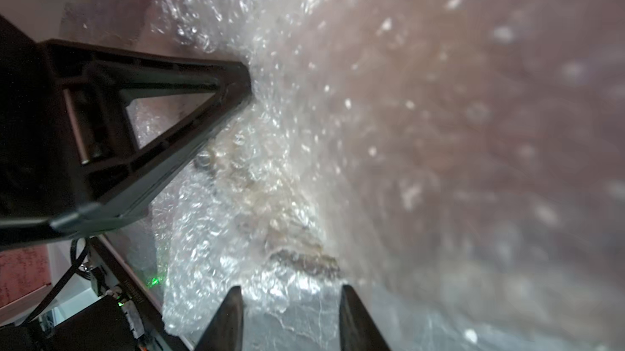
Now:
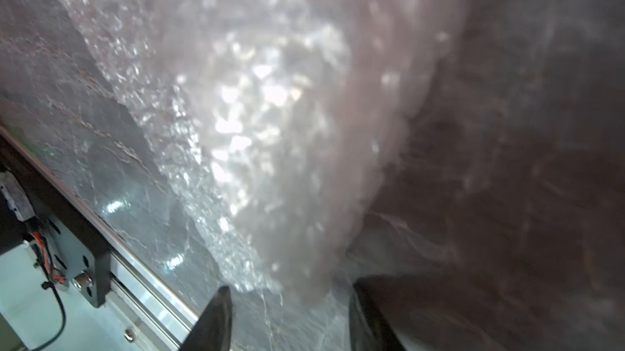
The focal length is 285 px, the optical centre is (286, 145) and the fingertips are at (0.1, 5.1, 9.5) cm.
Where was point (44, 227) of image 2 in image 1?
[150, 343]
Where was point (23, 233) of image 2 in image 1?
[135, 347]
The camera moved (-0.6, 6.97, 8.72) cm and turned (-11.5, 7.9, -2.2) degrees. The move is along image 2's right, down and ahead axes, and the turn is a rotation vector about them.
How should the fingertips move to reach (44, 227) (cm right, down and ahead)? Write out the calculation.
In image 1: (150, 343)
Lens distortion: small
Without the rotation = (150, 343) rotated by (11.5, -7.9, 2.2) degrees = (110, 273)
Disparity in x = 110 - 44 = 66 px
Pixels from centre = 110 - 286 = -176 px
Depth = (focal length × move right - pixels from centre × move ahead) / disparity = (285 × (-0.6) - (-176) × 8.72) / 66 = (-171 - (-1534.72)) / 66 = 1363.72 / 66 = 20.7 cm
Right of the camera ≈ -17.7 cm
Down from the camera ≈ 5.6 cm
Offset = (right, down, depth) - fingertips = (-17.7, 5.6, 20.7) - (0.1, 5.1, 9.5) = (-17.8, 0.5, 11.2) cm
Between the fingers? no
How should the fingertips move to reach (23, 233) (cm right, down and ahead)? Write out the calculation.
In image 1: (135, 347)
Lens distortion: small
Without the rotation = (135, 347) rotated by (11.5, -7.9, 2.2) degrees = (95, 277)
Disparity in x = 95 - 23 = 72 px
Pixels from centre = 95 - 286 = -191 px
Depth = (focal length × move right - pixels from centre × move ahead) / disparity = (285 × (-0.6) - (-191) × 8.72) / 72 = (-171 - (-1665.52)) / 72 = 1494.52 / 72 = 20.8 cm
Right of the camera ≈ -19.3 cm
Down from the camera ≈ 6.1 cm
Offset = (right, down, depth) - fingertips = (-19.3, 6.1, 20.8) - (0.1, 5.1, 9.5) = (-19.4, 1.0, 11.3) cm
Between the fingers? no
